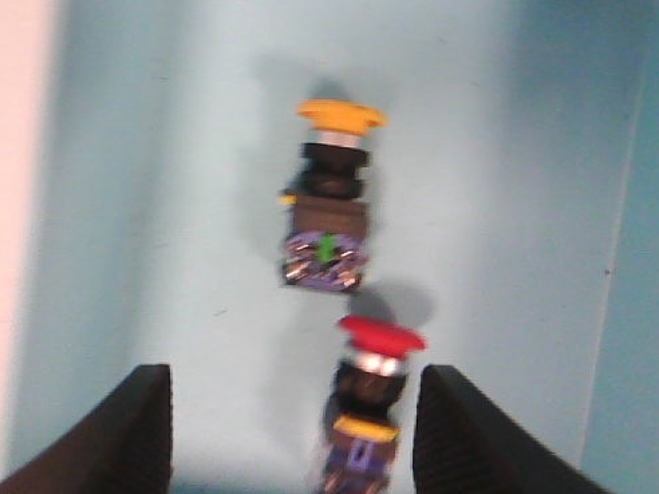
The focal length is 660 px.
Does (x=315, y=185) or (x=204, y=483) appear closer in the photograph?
(x=315, y=185)

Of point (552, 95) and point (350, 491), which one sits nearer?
point (350, 491)

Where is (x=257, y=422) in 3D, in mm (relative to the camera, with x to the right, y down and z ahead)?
(-33, 80, 299)

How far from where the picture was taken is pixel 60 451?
8.1cm

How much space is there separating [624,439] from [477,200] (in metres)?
0.116

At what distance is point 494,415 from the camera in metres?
0.096

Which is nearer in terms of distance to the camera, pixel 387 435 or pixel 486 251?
pixel 387 435

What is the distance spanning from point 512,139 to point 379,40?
0.073 meters

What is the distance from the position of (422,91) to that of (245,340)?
5.38 inches

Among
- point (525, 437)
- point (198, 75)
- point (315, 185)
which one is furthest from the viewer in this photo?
point (198, 75)

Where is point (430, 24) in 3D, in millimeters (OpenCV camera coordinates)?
(44, -98, 295)

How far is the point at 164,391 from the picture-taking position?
0.104m

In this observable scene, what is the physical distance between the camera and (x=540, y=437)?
0.308 metres

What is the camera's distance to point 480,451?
0.284ft

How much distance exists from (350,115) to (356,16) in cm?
6.2

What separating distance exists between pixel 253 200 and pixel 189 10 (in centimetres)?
8.7

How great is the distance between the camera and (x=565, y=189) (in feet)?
0.994

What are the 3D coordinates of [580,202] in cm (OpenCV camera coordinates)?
(11.2, -2.0, 30.4)

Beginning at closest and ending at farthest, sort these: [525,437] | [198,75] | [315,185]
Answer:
[525,437]
[315,185]
[198,75]

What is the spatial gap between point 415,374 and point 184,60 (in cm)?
17.4

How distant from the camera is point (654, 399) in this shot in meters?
0.263

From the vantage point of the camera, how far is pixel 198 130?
0.290m

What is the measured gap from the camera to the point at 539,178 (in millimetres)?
302
